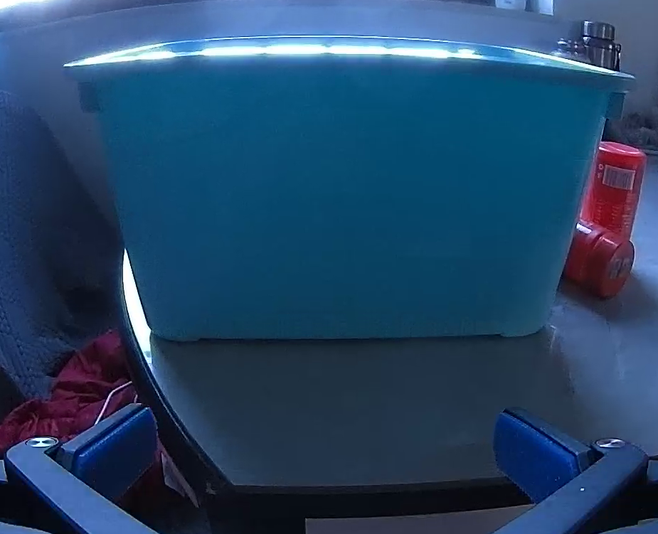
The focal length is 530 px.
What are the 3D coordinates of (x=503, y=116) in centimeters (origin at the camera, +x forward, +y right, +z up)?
(25.6, 8.9, 7.8)

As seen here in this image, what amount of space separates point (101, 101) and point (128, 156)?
0.109 ft

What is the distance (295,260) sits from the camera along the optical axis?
0.298 meters

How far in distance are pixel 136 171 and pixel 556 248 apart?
0.814 ft

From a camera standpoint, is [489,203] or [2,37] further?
[2,37]

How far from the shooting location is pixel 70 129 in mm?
998

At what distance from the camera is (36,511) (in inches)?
2.99

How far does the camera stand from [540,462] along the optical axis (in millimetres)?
109

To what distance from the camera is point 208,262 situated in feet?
0.976

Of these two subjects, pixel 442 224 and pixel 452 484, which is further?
pixel 442 224

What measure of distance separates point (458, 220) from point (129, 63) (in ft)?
0.632

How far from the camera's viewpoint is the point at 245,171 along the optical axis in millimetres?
269

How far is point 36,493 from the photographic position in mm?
74

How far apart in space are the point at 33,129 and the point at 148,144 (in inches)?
32.20

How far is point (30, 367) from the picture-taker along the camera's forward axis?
725 millimetres

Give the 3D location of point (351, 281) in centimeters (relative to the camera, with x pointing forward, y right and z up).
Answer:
(30.6, 1.3, -0.8)

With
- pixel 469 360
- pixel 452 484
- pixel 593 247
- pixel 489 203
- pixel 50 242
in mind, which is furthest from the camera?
pixel 50 242

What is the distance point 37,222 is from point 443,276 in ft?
2.670

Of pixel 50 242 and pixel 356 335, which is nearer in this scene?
pixel 356 335

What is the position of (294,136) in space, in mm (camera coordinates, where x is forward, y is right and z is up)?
(259, -17, 65)

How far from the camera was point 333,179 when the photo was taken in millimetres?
273

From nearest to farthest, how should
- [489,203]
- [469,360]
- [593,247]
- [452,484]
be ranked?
1. [452,484]
2. [489,203]
3. [469,360]
4. [593,247]

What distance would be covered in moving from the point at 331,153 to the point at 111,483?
198 millimetres
